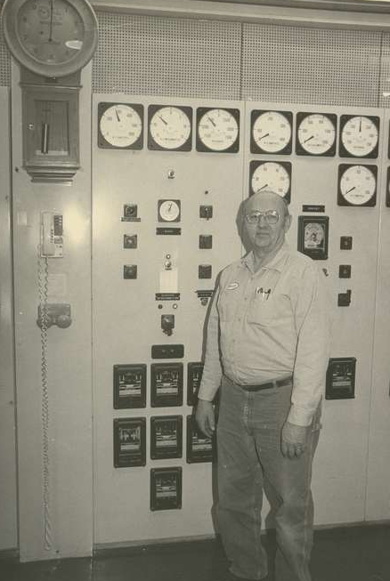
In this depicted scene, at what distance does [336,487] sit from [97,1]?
3225 mm

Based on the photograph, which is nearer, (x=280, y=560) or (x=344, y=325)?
(x=280, y=560)

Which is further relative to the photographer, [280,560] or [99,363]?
[99,363]

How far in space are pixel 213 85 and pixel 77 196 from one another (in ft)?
3.63

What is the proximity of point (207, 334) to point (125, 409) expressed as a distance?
66 centimetres

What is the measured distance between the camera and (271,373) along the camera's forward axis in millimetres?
2446

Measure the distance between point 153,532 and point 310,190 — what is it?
2247 mm

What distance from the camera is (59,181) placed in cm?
282

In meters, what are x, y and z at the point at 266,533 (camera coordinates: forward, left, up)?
(3.17, -0.44, -1.49)

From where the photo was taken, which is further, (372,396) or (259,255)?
(372,396)

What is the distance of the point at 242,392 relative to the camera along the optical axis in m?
2.52

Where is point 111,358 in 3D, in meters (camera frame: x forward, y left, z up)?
(3.00, 0.48, -0.39)

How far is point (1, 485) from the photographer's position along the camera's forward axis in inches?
117

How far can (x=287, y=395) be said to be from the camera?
95.9 inches

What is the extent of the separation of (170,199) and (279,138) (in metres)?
0.74

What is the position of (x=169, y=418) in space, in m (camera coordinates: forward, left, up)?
(3.08, 0.15, -0.76)

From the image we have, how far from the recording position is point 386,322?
10.7 feet

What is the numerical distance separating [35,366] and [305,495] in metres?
1.57

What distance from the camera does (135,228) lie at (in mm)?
2959

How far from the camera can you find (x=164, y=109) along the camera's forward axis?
2.94 m

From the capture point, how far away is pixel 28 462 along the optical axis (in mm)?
2917
